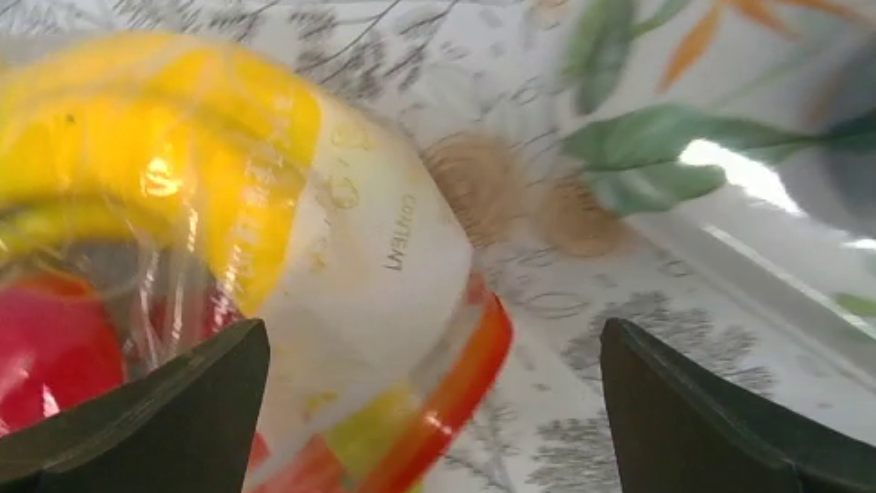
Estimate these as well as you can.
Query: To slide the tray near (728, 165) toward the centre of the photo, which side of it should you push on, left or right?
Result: right
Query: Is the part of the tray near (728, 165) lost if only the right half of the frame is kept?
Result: no
